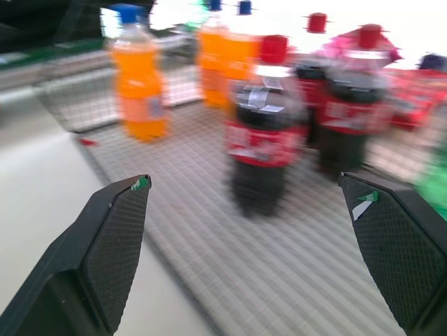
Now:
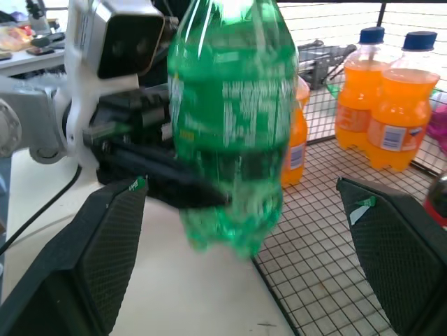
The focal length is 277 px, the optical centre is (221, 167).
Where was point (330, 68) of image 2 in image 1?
hidden
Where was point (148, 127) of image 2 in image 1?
out of view
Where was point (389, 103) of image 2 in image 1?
[233, 61]
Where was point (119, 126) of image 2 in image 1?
out of view
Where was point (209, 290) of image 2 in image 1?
hidden
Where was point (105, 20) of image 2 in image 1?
out of view
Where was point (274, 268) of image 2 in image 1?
hidden
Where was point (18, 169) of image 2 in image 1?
out of view
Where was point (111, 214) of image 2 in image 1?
on the gripper
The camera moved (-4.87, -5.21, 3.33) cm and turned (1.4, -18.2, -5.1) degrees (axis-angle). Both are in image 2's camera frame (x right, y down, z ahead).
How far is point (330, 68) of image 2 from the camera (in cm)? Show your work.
Match in image 1: hidden, so can't triangulate
Depth: about 61.6 cm
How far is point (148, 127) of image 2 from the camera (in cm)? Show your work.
Match in image 1: out of view, so can't triangulate
Depth: about 16.6 cm
